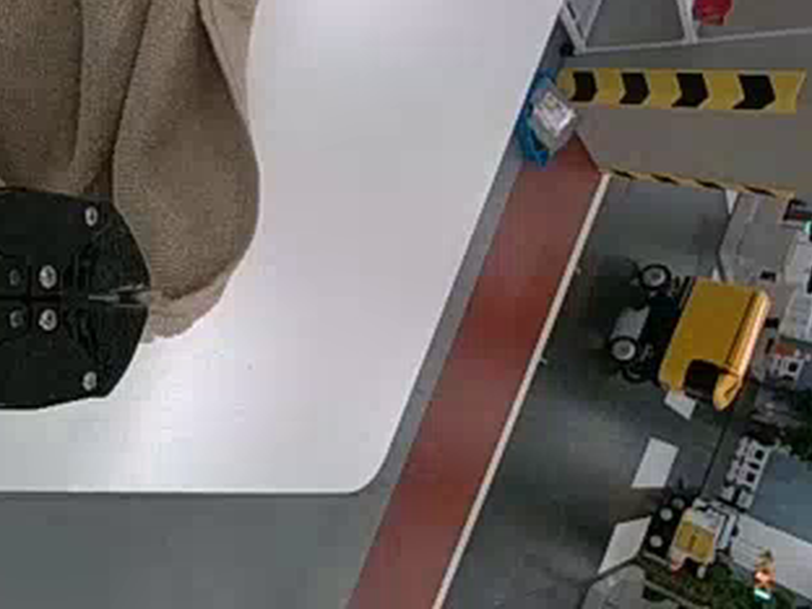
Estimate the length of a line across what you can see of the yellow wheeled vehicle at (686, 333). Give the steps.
Actual size ≈ 73.3 cm
Edge pixels: (669, 388), (704, 279)
Apparent size = √((704 - 669)² + (388 - 279)²) = 114 px
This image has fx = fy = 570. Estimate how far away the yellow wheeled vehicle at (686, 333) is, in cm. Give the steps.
Distance = focal length × actual size / apparent size = 570 × 73.3 / 114 = 366.5 cm
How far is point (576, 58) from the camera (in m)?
2.211
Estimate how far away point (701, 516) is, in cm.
725.0
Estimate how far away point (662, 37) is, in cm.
200.8
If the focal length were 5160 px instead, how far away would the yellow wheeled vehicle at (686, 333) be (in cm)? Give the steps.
Distance = focal length × actual size / apparent size = 5160 × 73.3 / 114 = 3317.8 cm
